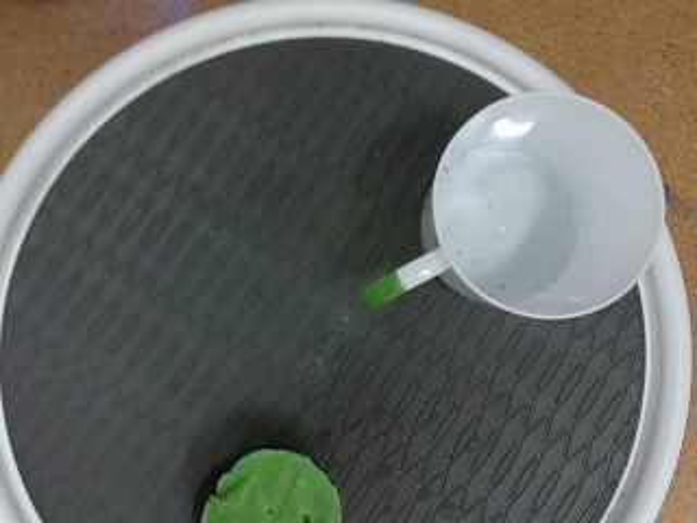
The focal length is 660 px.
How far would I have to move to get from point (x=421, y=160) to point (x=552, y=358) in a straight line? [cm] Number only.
10.3
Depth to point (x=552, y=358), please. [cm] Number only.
28.9
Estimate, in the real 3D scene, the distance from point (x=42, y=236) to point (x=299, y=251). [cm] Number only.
10.7
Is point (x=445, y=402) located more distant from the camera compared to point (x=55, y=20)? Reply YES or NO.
NO
